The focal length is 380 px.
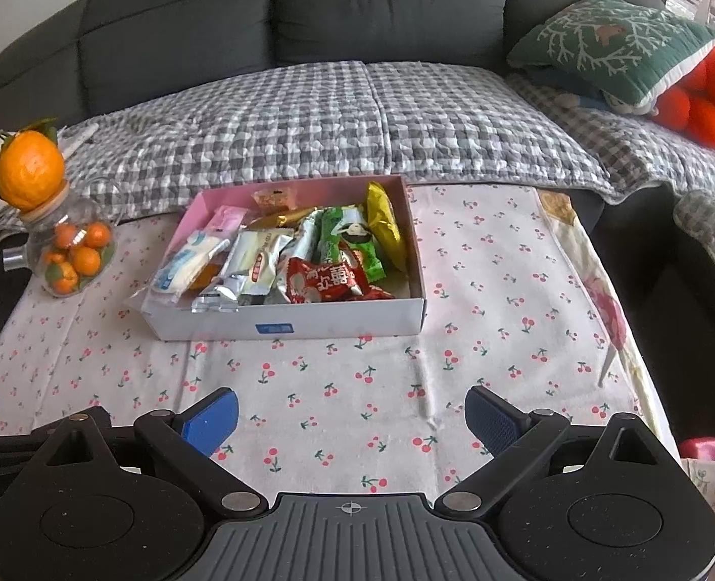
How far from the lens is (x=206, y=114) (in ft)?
1.866

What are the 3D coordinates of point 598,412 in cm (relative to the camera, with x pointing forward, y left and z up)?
(24.7, -19.4, -9.7)

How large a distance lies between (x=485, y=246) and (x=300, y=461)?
0.285 metres

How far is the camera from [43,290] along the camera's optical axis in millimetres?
402

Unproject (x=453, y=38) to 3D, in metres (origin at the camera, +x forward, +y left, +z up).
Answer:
(0.704, -0.221, 0.579)

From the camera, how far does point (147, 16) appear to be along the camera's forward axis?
0.667 metres

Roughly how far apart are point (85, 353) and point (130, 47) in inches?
33.38

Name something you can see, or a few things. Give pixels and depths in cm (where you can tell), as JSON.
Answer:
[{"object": "red pack", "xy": [324, 280], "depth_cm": 29.5}, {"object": "green pack", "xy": [347, 234]}, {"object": "yellow pack", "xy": [385, 222], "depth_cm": 33.8}]

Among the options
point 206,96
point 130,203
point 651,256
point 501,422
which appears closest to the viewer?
point 501,422

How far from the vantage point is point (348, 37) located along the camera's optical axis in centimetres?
70.5

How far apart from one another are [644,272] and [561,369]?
0.413 meters

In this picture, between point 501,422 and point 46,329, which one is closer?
point 501,422

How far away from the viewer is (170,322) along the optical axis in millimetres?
304

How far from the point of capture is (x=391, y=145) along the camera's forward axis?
450 mm

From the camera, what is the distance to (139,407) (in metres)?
0.281

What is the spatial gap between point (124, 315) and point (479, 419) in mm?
385

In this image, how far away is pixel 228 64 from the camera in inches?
29.54

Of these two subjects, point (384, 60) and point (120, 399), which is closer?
point (120, 399)
